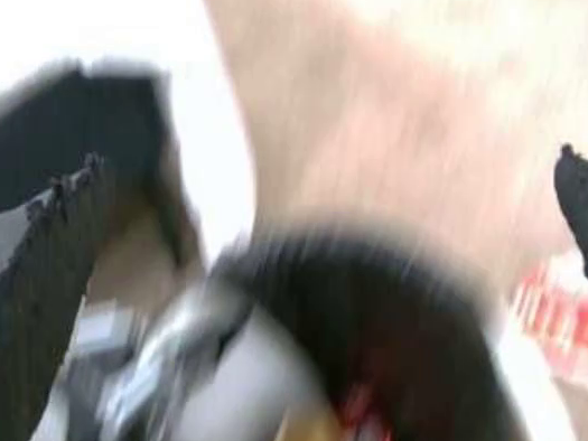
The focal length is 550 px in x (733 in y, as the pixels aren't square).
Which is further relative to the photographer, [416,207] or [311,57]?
[311,57]

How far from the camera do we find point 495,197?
838 mm

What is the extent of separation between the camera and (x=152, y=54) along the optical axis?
65.1 centimetres

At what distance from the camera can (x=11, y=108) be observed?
1.893 feet

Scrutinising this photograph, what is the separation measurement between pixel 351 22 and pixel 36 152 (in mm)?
715

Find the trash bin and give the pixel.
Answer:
[383, 301]

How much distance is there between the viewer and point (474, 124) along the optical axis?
0.927 metres

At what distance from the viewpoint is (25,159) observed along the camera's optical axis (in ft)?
1.996

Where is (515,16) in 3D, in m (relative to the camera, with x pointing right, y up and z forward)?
(0.441, 0.305, 1.064)

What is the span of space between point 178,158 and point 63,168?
16.1 cm

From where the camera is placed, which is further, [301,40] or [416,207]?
[301,40]

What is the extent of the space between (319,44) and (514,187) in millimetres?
460

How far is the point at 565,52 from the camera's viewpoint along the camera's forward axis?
98.9cm

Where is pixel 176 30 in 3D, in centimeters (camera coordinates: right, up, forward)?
(-13.5, 16.5, 62.0)

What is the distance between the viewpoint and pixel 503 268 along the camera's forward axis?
2.534 feet

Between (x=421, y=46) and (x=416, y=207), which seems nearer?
(x=416, y=207)

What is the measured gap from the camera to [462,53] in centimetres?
103.2

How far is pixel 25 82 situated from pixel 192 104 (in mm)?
202
